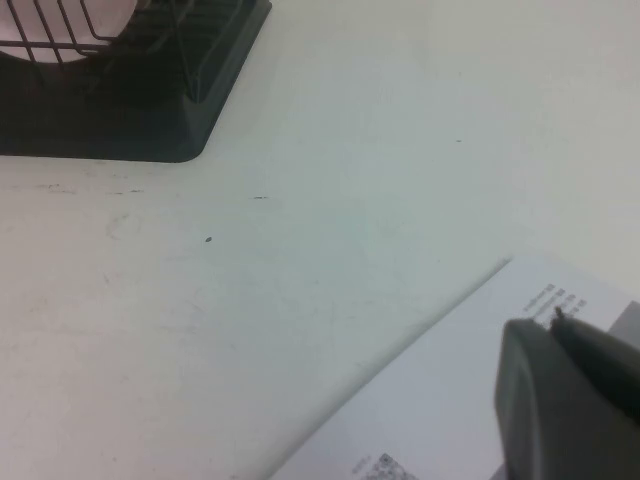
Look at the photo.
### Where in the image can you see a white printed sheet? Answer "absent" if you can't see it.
(439,399)

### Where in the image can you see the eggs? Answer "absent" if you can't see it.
absent

